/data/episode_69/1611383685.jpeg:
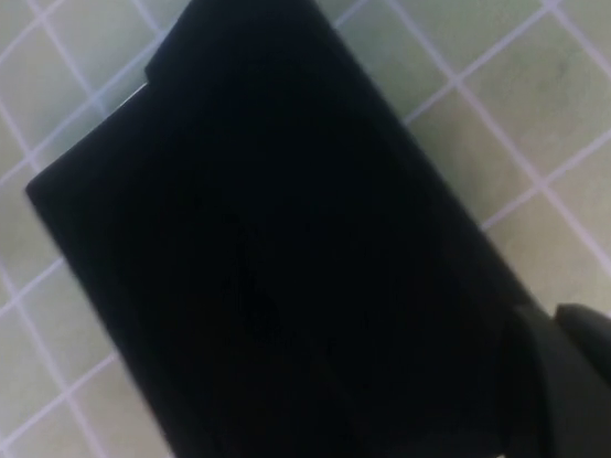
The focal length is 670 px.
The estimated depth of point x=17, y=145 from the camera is three hundred three millimetres.
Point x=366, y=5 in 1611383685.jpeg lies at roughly two hundred sixty-eight millimetres from the camera.
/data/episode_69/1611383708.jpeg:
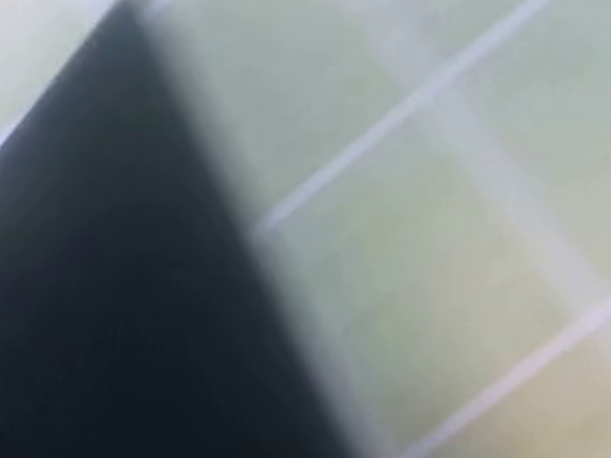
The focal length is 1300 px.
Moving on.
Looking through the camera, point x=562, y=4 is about two hundred twenty-eight millimetres away.
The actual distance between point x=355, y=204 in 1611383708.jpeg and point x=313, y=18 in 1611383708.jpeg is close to thirty-eight millimetres.
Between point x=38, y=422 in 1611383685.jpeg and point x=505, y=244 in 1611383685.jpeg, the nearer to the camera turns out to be point x=505, y=244 in 1611383685.jpeg.
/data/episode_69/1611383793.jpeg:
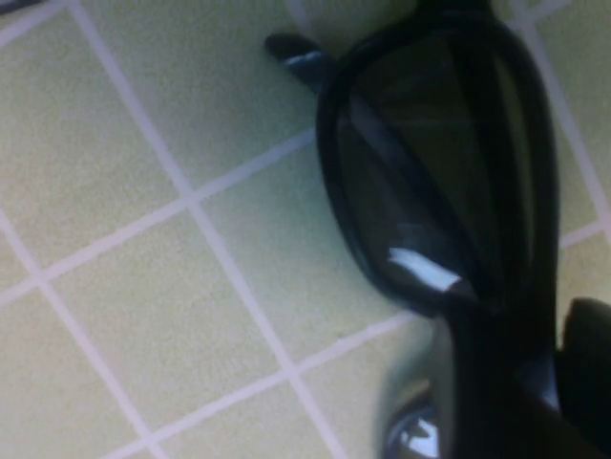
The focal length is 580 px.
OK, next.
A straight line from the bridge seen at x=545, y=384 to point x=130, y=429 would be one hundred four millimetres long.
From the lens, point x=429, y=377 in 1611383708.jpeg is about two hundred eighteen millimetres away.
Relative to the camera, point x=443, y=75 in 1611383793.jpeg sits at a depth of one hundred twenty-four millimetres.
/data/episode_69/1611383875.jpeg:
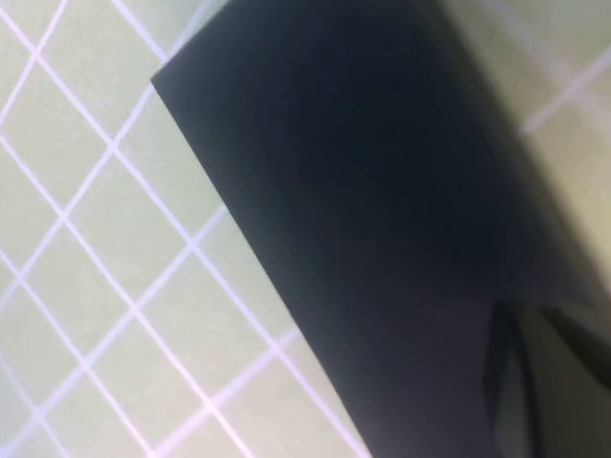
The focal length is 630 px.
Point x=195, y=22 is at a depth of two hundred two millimetres.
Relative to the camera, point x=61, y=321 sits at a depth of two hundred sixty millimetres.
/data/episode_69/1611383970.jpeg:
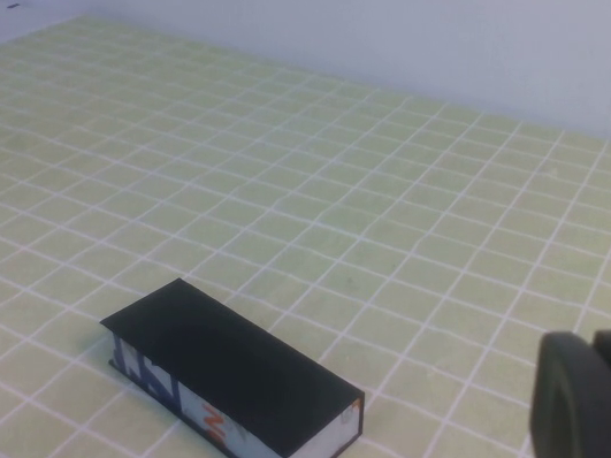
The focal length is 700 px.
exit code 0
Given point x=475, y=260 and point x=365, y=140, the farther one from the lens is point x=365, y=140.
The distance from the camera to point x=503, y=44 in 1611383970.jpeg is seven hundred seventy-eight millimetres.
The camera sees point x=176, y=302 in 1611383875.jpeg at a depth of two hundred thirty-one millimetres.
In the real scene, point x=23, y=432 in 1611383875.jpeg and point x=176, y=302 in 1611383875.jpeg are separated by one hundred sixteen millimetres, point to point.
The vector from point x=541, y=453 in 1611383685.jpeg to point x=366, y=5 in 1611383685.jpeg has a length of two hundred twenty-two millimetres.
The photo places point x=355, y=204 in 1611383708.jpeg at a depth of two hundred thirty-four millimetres.
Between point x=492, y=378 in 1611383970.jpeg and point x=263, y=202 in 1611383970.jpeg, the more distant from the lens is point x=263, y=202 in 1611383970.jpeg.
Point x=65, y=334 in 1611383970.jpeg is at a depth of five hundred twenty-seven millimetres.
